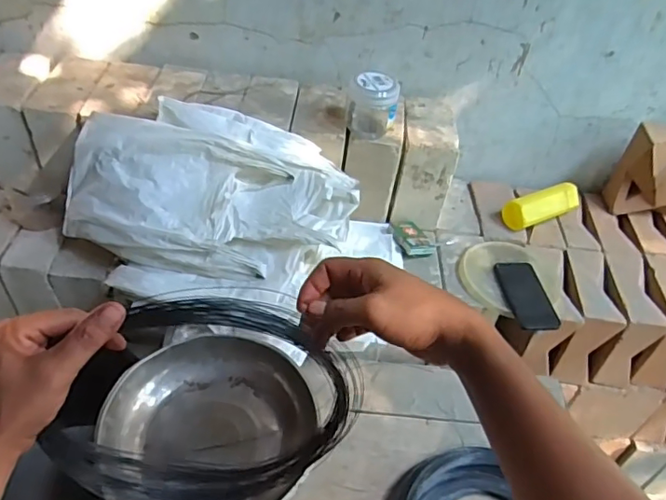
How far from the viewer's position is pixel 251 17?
1.102 meters

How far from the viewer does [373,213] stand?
1.122m

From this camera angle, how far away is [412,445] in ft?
3.013

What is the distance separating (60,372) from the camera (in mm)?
388

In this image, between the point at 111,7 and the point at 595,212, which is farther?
the point at 595,212

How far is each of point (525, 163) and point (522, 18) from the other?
1.127 ft

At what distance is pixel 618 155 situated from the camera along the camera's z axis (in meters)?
1.254

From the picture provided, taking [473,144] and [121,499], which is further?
[473,144]

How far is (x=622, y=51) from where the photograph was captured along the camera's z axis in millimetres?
1129

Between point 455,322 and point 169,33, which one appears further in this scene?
point 169,33

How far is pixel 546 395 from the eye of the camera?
14.53 inches

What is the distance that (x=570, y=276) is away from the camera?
1098mm

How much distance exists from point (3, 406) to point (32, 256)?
702 mm

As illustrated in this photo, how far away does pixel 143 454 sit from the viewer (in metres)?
0.630

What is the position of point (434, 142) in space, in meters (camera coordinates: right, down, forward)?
(0.193, -0.205, 1.035)

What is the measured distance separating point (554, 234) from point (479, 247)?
225 mm

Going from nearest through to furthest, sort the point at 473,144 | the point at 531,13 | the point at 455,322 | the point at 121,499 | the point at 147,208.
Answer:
the point at 455,322 < the point at 121,499 < the point at 147,208 < the point at 531,13 < the point at 473,144

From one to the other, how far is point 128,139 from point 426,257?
595 mm

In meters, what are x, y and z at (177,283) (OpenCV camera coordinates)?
(-0.260, 0.055, 0.907)

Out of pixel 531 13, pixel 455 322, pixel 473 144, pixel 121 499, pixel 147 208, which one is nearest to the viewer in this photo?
pixel 455 322

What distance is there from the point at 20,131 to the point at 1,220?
175 millimetres

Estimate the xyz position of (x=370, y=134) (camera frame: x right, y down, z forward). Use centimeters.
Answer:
(6.9, -21.3, 100.7)

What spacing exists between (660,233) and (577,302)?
14.86 inches
